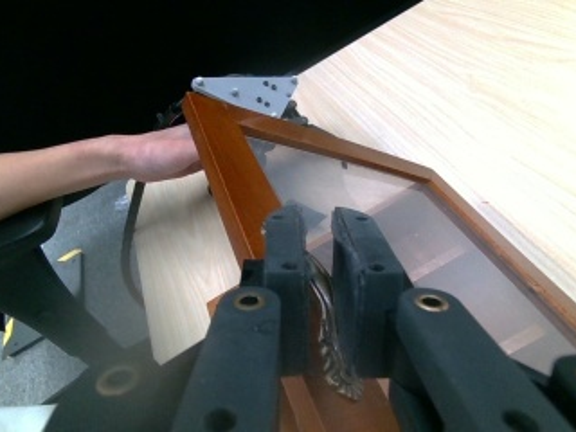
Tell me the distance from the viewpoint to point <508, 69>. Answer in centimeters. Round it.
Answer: Somewhere near 42 centimeters.
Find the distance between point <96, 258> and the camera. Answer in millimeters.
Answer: About 1583 millimeters from the camera.
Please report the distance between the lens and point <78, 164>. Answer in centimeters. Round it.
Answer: Close to 38 centimeters.
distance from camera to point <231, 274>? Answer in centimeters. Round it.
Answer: About 38 centimeters.
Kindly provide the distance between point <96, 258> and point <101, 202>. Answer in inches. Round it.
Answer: roughly 13 inches
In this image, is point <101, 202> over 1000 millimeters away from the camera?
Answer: yes
